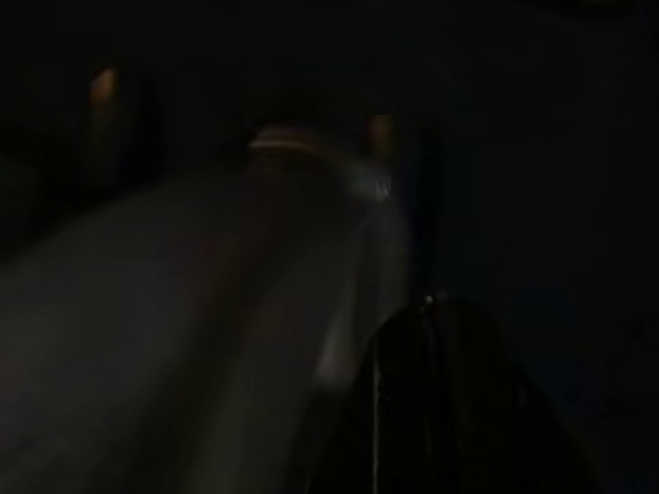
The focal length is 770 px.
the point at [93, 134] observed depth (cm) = 66.5
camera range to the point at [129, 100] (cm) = 66.5
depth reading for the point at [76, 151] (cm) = 66.4
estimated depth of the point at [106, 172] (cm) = 66.6
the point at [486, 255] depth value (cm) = 63.9
